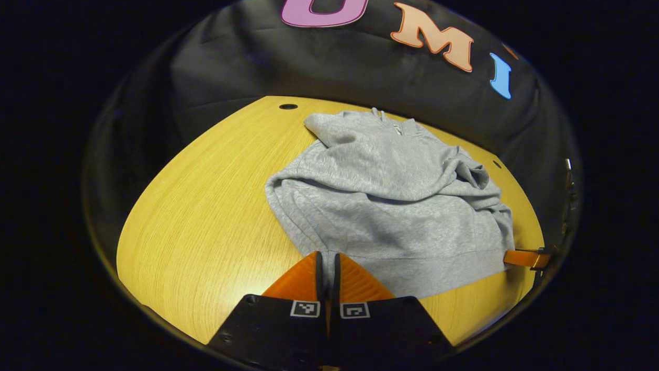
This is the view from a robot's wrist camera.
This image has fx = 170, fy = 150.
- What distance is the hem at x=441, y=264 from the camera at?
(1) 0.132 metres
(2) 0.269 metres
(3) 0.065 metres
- 1
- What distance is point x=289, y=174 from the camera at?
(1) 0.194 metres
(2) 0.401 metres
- 1
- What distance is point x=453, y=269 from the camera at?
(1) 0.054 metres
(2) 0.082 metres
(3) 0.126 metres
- 3
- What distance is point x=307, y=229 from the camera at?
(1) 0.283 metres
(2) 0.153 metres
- 2
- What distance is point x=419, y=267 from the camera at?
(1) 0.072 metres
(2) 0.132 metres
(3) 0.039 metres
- 2
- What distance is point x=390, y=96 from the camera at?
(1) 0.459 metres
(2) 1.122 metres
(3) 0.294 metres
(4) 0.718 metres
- 1
